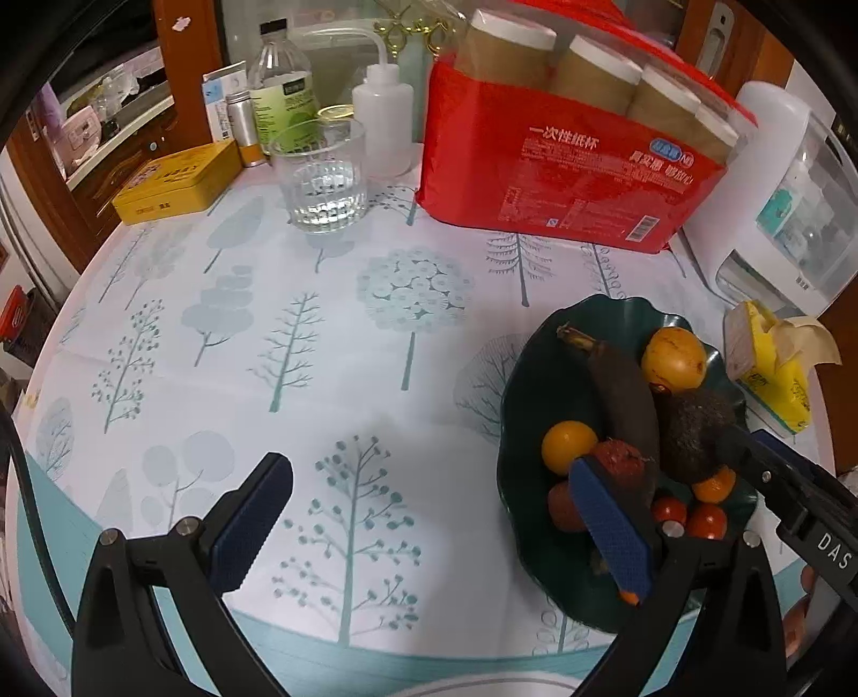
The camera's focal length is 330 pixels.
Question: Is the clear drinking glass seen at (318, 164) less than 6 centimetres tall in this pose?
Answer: no

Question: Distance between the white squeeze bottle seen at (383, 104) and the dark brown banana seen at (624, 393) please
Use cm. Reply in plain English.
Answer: My estimate is 31.6 centimetres.

